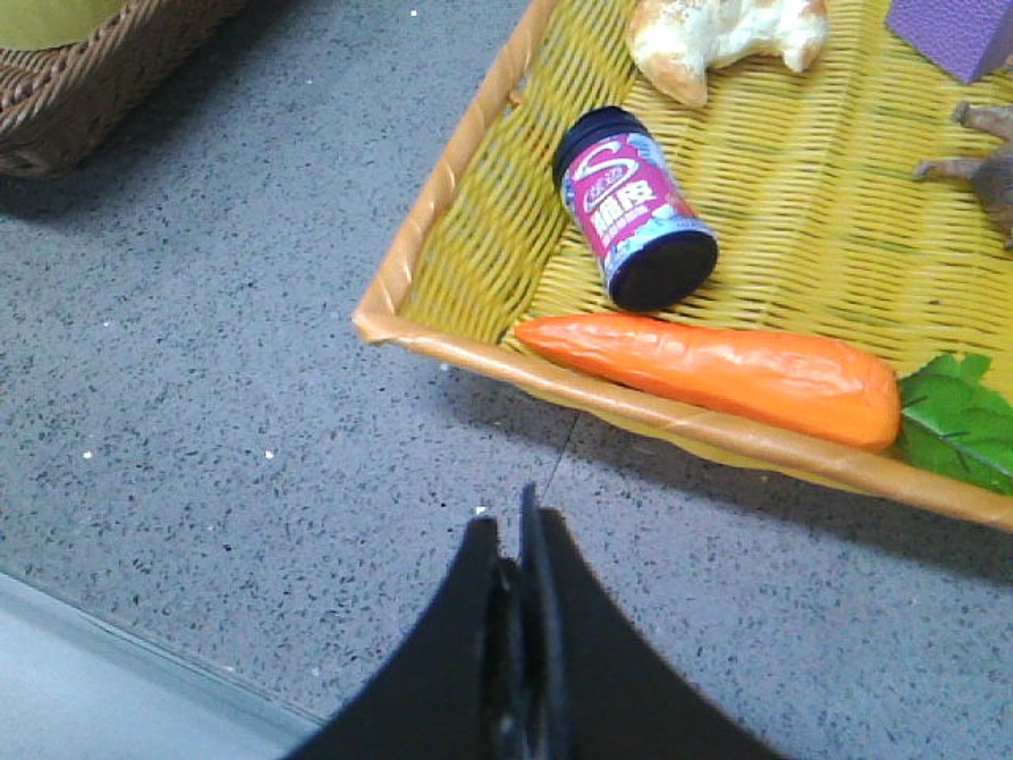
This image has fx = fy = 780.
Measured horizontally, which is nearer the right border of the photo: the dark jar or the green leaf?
the green leaf
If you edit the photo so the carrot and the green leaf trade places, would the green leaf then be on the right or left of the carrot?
left
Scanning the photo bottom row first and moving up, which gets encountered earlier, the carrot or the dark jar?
the carrot
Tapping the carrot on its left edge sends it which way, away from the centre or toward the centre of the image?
away from the centre
